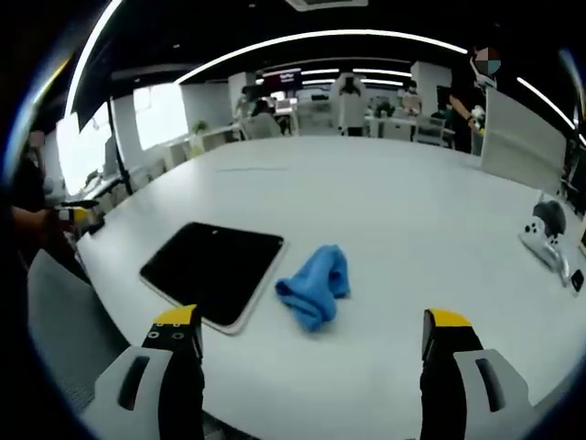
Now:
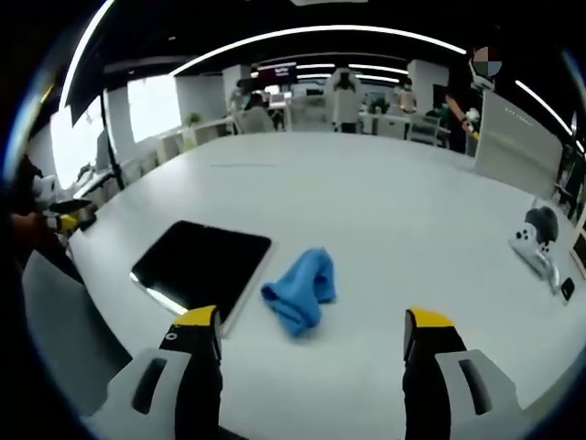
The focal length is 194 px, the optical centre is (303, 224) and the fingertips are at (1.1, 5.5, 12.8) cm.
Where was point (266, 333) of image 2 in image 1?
[281, 328]
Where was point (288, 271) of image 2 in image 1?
[303, 267]
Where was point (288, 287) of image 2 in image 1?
[303, 282]
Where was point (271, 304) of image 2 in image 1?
[285, 300]
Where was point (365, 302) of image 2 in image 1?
[379, 298]
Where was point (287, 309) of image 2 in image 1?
[303, 303]
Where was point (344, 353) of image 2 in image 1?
[360, 348]
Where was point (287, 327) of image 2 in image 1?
[302, 322]
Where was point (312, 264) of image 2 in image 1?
[327, 260]
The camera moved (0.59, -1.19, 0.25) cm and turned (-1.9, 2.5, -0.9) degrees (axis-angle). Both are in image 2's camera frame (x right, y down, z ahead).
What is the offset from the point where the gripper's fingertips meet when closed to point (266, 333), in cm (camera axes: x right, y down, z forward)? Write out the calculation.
Match in image 1: (281, 328)
Lens distortion: too large to triangulate
Depth ≈ 17.5 cm
Right of the camera ≈ -3.8 cm
Down from the camera ≈ 11.2 cm
Offset = (right, down, depth) − fingertips = (-3.8, 11.2, 17.5) − (1.1, 5.5, 12.8) = (-4.9, 5.7, 4.7) cm
Between the fingers? no
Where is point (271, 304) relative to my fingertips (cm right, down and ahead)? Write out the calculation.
Match in image 1: (285, 300)
Lens distortion: too large to triangulate
Depth ≈ 19.0 cm
Right of the camera ≈ -3.4 cm
Down from the camera ≈ 8.5 cm
Offset = (right, down, depth) − fingertips = (-3.4, 8.5, 19.0) − (1.1, 5.5, 12.8) = (-4.5, 3.0, 6.2) cm
Between the fingers? no
